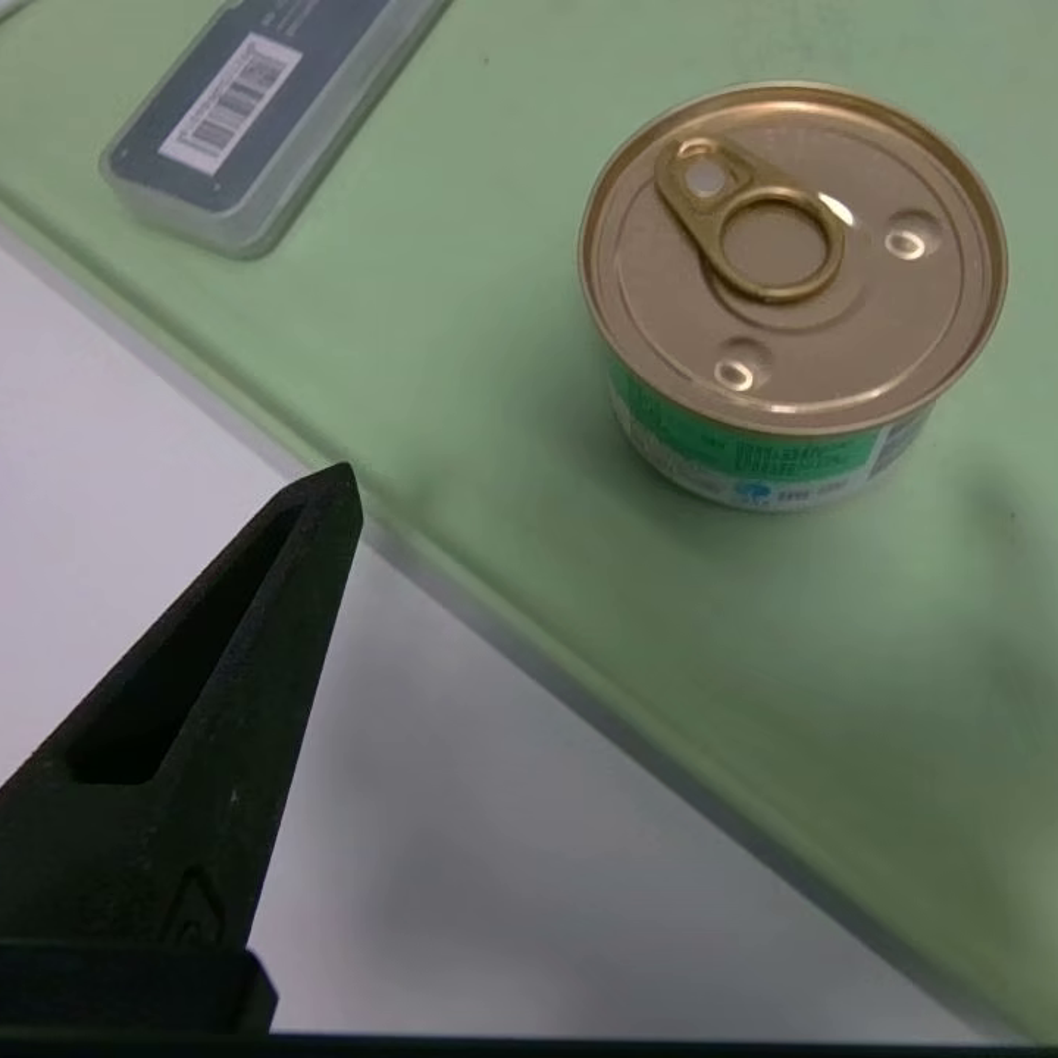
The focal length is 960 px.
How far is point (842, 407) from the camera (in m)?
0.141
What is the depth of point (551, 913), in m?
0.150
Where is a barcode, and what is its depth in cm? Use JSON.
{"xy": [202, 141], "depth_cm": 18.9}
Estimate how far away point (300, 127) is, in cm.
18.8
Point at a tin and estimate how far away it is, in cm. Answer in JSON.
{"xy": [789, 244], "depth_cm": 15.2}
